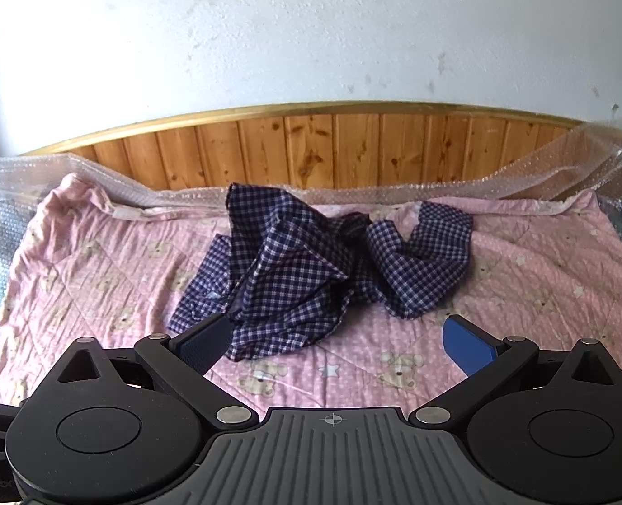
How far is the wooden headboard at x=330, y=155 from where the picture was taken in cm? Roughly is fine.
56

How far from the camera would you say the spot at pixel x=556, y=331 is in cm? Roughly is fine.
40

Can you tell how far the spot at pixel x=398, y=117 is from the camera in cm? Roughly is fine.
51

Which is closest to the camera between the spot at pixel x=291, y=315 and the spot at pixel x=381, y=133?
spot at pixel x=291, y=315

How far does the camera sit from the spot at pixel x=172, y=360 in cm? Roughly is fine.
8

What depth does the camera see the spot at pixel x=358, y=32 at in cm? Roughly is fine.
44

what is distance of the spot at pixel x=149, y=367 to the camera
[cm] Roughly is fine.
8

